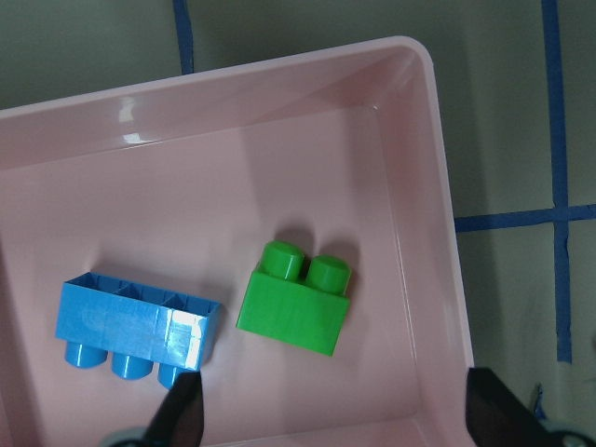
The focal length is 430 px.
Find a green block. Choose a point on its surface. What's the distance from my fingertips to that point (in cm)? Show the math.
Where the fingertips would meet: pixel (331, 379), depth ≈ 16.0 cm
Green block: pixel (289, 307), depth ≈ 27.0 cm
Forward = object depth − fingertip depth = 27.0 − 16.0 = 11.0 cm
Right of the fingertips ≈ -1.8 cm
Down from the fingertips ≈ -0.5 cm
Straight-line distance = √(forward² + right² + down²) = √(11.0² + (-1.8)² + (-0.5)²) = 11.2 cm
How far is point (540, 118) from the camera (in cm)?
28.9
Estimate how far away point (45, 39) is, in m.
0.295
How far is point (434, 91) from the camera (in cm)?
19.0
